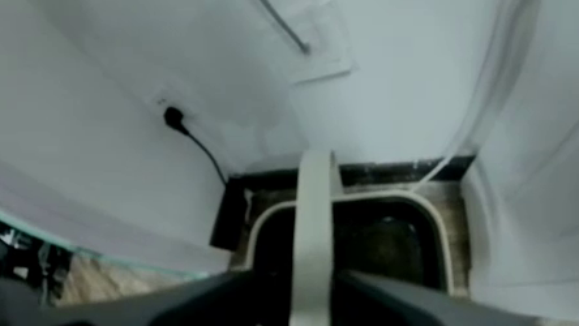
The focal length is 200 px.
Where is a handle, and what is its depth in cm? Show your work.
Location: (316, 253)
Endpoints: (292, 276), (333, 277)
Size in pixels = √((333 - 292)² + (277 - 276)²) = 41 px
True size ≈ 2.0 cm
Distance = focal length · true size / size in pixels = 200 · 2.0 / 41 = 9.8 cm
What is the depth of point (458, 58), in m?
0.173
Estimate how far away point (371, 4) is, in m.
0.152
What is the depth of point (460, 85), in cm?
20.3
